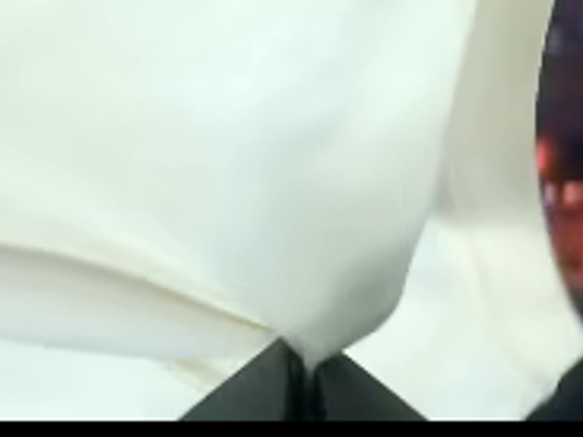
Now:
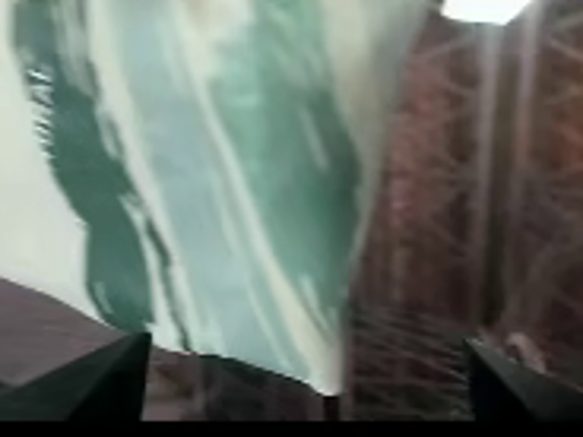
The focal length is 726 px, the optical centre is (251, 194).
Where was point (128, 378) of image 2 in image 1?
on the gripper
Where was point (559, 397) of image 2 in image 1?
on the gripper
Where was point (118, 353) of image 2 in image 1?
on the gripper
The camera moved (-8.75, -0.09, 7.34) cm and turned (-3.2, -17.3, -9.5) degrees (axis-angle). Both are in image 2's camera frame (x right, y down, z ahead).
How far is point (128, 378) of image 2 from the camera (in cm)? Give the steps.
Same point in image 1: it moves with the camera, so can't triangulate
Depth by eye ~ 14.9 cm
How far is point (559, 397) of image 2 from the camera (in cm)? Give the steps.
Same point in image 1: it moves with the camera, so can't triangulate
Depth by eye ~ 12.5 cm
